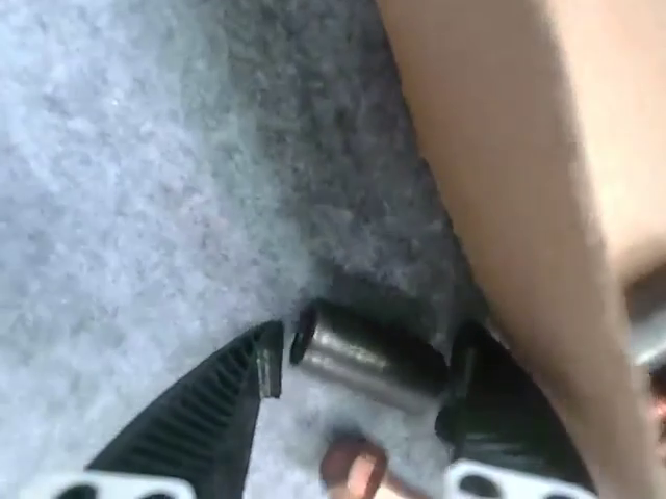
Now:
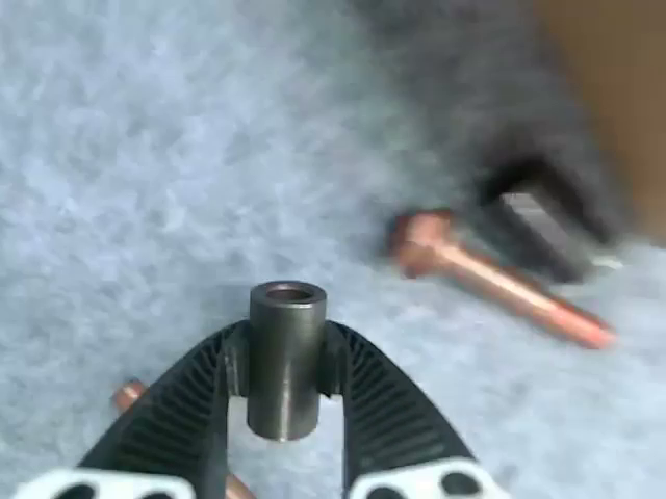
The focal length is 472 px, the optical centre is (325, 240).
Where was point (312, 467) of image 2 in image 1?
out of view
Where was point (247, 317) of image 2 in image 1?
hidden
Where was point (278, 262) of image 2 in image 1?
hidden
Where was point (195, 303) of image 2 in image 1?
hidden
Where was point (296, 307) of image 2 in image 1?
out of view
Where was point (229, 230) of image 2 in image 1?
hidden
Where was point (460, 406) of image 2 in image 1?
out of view
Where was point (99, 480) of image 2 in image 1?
on the gripper
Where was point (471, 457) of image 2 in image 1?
on the gripper
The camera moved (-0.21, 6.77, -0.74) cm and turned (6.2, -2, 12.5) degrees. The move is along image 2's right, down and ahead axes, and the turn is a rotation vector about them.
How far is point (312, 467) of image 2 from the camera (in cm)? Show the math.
In image 1: out of view, so can't triangulate
Depth by eye ≈ 14.6 cm
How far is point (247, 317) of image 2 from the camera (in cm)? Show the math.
In image 1: hidden, so can't triangulate
Depth by eye ≈ 13.5 cm
